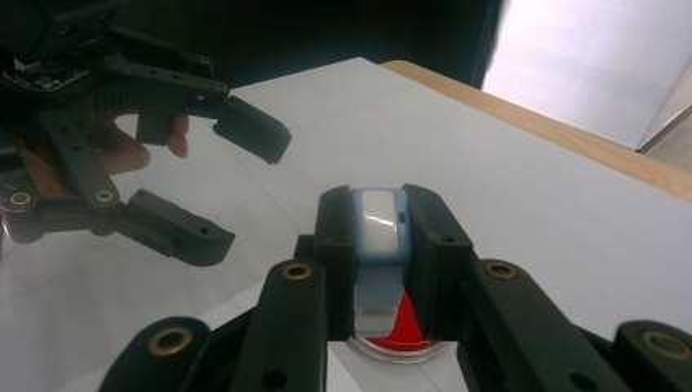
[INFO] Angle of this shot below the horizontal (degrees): 39
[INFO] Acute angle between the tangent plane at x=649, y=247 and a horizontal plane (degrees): 0
